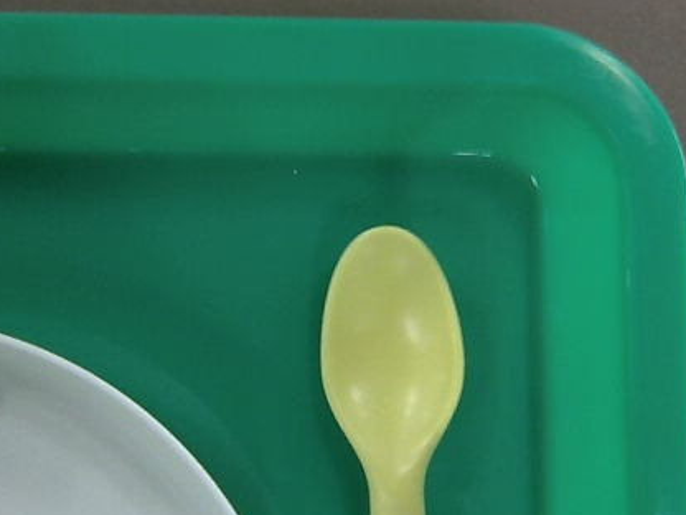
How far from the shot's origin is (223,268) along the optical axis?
191 millimetres

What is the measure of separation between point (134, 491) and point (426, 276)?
0.082 metres

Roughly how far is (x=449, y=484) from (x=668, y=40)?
5.04 inches

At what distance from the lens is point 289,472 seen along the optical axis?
0.188 m

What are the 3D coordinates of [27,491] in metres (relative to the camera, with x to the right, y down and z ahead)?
(-0.073, 0.054, 0.181)

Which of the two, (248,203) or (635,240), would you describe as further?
(248,203)

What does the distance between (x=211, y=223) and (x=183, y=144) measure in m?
0.021

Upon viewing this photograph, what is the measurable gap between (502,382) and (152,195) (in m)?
0.098

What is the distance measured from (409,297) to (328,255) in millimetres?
26

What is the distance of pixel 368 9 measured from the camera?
0.649ft

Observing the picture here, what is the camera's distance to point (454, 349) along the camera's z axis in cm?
17.7

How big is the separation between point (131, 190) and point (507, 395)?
0.106 m

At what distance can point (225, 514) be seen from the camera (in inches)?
6.64

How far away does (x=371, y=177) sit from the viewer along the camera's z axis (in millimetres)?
192

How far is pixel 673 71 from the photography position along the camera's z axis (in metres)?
0.198

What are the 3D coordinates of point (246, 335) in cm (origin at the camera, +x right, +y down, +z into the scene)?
(-2.4, 1.9, 19.0)

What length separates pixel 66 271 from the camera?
0.191 m

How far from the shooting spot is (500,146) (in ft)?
0.613

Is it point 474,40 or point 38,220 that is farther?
point 38,220

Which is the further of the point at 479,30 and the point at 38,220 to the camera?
the point at 38,220

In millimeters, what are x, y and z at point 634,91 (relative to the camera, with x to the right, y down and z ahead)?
(62, -35, 161)
